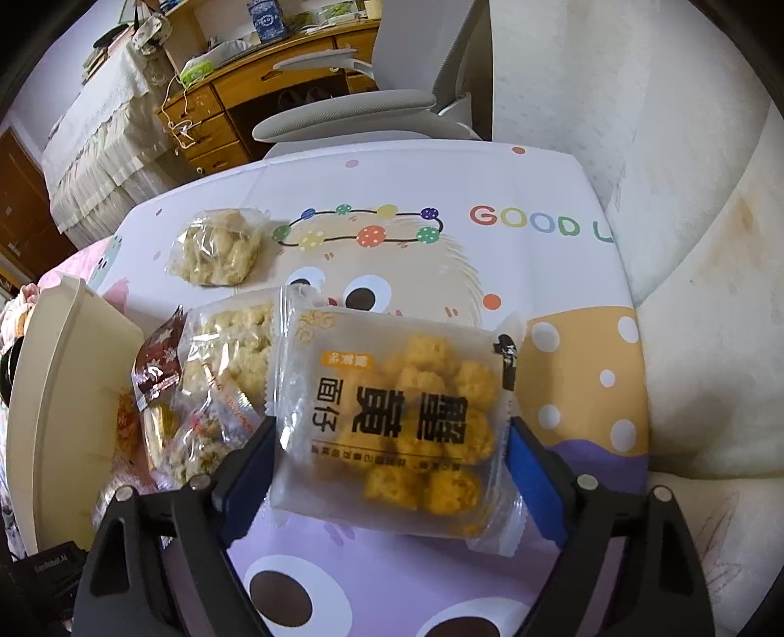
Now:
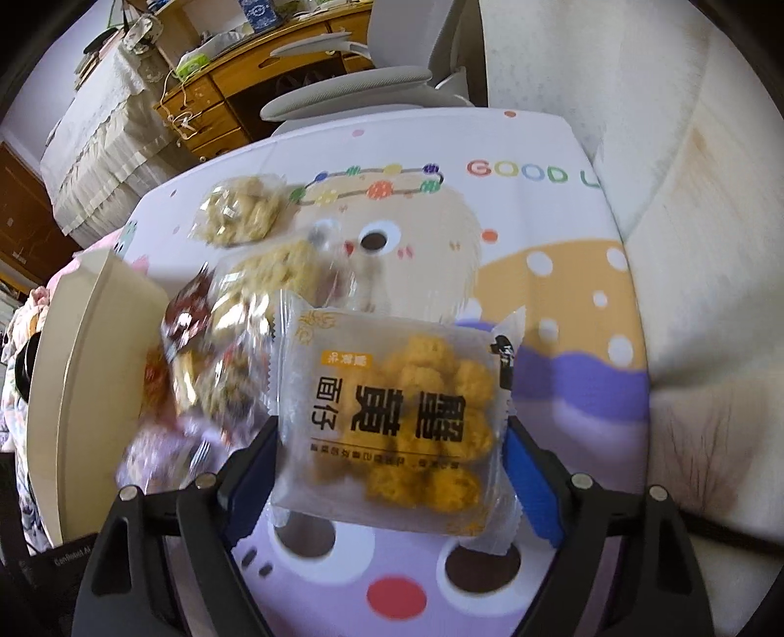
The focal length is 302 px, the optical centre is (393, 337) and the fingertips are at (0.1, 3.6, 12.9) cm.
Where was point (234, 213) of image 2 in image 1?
[211, 251]
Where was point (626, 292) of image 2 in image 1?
[635, 367]
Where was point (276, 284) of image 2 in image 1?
[250, 353]
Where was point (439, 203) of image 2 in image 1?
[436, 257]
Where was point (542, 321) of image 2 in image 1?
[544, 408]
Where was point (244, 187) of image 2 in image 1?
[223, 222]
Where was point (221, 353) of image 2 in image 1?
[191, 415]
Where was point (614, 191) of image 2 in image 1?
[628, 246]
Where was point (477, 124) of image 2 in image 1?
[482, 160]
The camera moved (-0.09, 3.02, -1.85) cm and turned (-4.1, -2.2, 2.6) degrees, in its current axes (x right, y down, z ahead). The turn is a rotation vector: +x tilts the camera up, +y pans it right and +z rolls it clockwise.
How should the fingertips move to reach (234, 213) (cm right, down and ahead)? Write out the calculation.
Same point in image 1: (211, 251)
Lens distortion: too large to triangulate
Depth by eye ≈ 20.9 cm
Right of the camera ≈ -13.2 cm
Down from the camera ≈ -10.3 cm
Offset = (right, down, depth) - fingertips = (-13.2, -10.3, 20.9) - (0.1, 3.6, 12.9) = (-13.3, -13.9, 8.0) cm
Between the fingers? no
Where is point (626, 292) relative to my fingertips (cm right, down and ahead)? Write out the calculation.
Same point in image 1: (635, 367)
Lens distortion: too large to triangulate
Depth by eye ≈ 14.7 cm
Right of the camera ≈ 14.7 cm
Down from the camera ≈ -2.9 cm
Offset = (right, down, depth) - fingertips = (14.7, -2.9, 14.7) - (0.1, 3.6, 12.9) = (14.6, -6.5, 1.8) cm
Between the fingers? no
